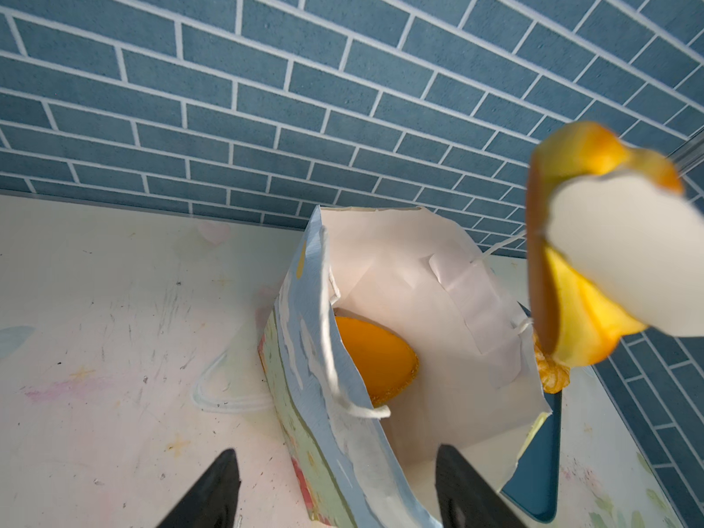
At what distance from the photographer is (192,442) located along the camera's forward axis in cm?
32.7

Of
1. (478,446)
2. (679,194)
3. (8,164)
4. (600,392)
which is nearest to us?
(679,194)

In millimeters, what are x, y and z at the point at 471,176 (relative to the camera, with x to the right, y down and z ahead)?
(222, -149, 580)

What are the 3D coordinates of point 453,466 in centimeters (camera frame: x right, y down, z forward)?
(2.7, 5.2, 7.9)

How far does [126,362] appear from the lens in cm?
34.9

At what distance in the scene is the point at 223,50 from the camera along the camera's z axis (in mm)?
345

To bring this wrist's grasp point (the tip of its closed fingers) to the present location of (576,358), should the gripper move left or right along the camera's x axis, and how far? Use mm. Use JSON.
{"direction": "right", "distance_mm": 101}

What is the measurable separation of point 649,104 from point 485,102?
0.977ft

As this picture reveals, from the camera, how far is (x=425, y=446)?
28.1 cm

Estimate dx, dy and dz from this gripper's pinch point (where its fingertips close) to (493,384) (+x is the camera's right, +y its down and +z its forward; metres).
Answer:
(0.116, 0.031, 0.143)

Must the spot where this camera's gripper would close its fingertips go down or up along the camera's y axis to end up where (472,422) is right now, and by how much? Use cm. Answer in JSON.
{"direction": "down", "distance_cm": 6.4}

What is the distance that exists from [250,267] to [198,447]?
0.845ft

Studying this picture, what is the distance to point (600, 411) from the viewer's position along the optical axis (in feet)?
2.053

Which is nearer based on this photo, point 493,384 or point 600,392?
point 493,384

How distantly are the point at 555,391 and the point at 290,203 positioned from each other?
23.65 inches

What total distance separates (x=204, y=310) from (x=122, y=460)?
18.9 cm

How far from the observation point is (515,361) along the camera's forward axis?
219 millimetres

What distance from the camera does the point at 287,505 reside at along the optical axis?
325 millimetres

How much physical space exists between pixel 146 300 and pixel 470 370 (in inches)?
16.54

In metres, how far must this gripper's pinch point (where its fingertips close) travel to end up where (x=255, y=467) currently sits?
0.319

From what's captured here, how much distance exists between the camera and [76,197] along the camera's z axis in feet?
1.443

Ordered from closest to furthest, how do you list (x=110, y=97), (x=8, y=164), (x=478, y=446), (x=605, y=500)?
1. (x=478, y=446)
2. (x=110, y=97)
3. (x=8, y=164)
4. (x=605, y=500)

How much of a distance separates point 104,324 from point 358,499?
0.381 metres

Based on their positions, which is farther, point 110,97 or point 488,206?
point 488,206

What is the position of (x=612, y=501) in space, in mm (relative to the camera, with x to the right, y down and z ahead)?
(447, 380, 504)

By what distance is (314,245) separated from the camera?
18.0cm
